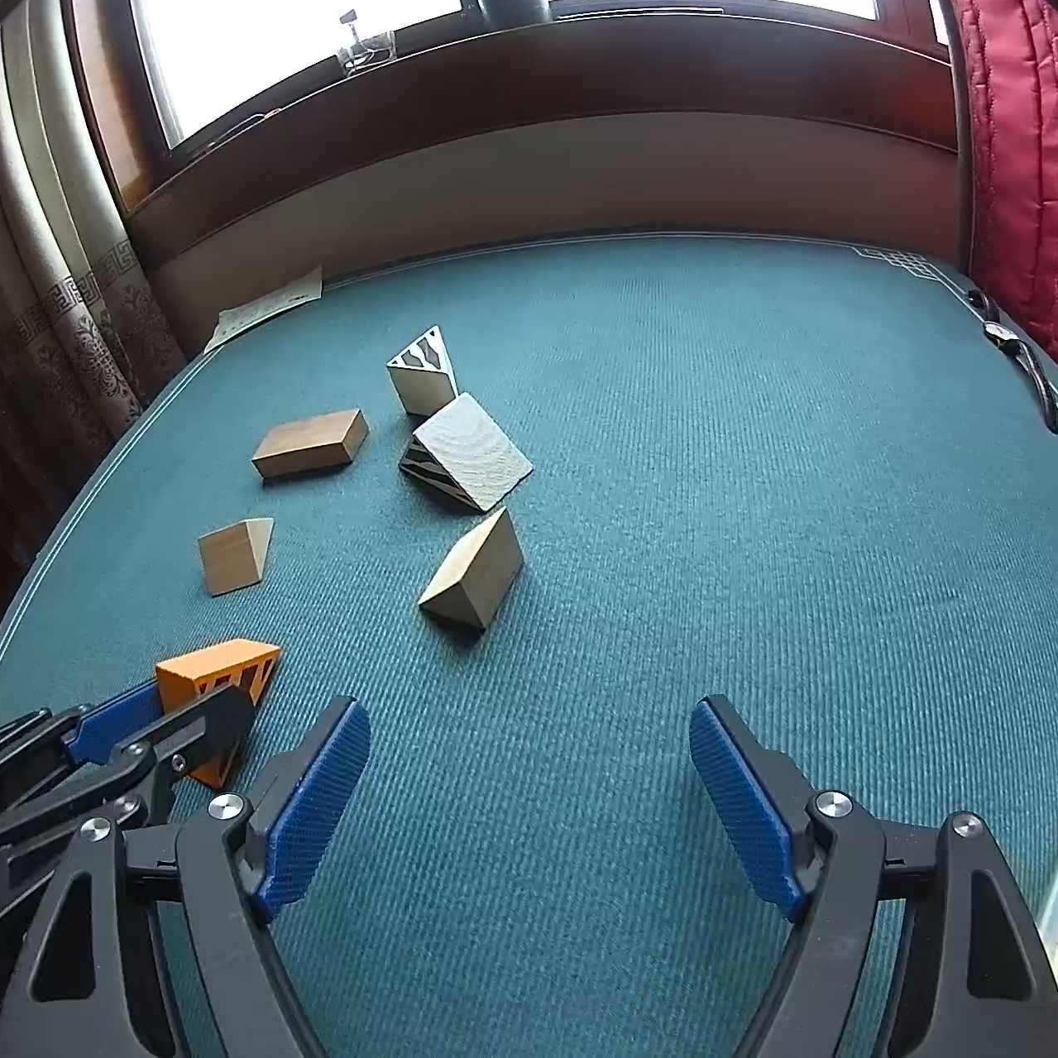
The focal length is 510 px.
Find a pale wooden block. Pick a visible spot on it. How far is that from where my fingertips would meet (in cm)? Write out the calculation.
Where the fingertips would meet: pixel (537, 703), depth ≈ 12.9 cm
Pale wooden block: pixel (468, 589), depth ≈ 14.7 cm
Ahead = object depth − fingertip depth = 14.7 − 12.9 = 1.8 cm
Right of the fingertips ≈ -2.0 cm
Down from the fingertips ≈ -2.9 cm
Total distance = √(ahead² + right² + down²) = √(1.8² + (-2.0)² + (-2.9)²) = 4.0 cm
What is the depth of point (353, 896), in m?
0.113
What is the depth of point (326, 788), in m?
0.089
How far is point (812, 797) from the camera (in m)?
0.072
